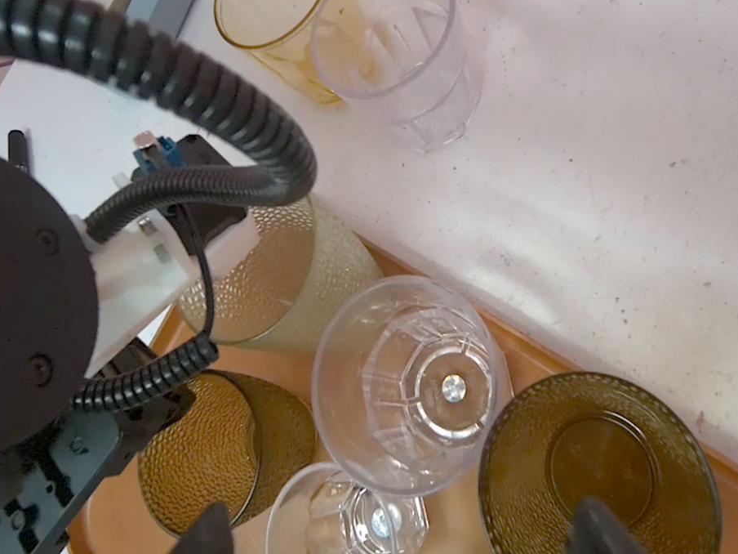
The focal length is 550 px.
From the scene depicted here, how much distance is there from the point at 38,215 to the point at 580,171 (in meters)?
0.271

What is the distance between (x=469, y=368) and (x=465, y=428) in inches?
1.17

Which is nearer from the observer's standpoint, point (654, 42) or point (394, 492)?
point (394, 492)

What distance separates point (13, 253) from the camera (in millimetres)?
119

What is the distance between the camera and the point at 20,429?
11.5 cm

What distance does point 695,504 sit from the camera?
0.597 feet

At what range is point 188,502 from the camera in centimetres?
28.2

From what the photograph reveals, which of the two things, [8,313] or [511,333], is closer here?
[8,313]

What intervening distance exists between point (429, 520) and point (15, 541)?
18.9cm

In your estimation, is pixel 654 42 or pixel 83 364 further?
pixel 654 42

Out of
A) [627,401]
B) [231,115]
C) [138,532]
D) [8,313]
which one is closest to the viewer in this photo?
[231,115]

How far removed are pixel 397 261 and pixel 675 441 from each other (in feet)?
0.597

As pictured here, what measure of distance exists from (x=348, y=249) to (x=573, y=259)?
12.9 cm

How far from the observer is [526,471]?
20.6cm

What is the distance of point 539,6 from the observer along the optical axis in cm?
33.7

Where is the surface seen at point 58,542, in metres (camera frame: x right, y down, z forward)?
(-0.107, 0.085, 0.205)

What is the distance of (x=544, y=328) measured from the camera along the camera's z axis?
0.986 ft

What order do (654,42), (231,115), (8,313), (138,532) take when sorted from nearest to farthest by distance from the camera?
(231,115) < (8,313) < (654,42) < (138,532)

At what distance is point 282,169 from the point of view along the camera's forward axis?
0.351ft

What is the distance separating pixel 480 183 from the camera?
0.332m

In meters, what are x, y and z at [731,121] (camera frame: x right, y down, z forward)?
(0.194, -0.078, 0.278)

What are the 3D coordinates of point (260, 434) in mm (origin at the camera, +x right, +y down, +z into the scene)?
(-51, 68, 272)

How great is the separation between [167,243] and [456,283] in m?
0.178
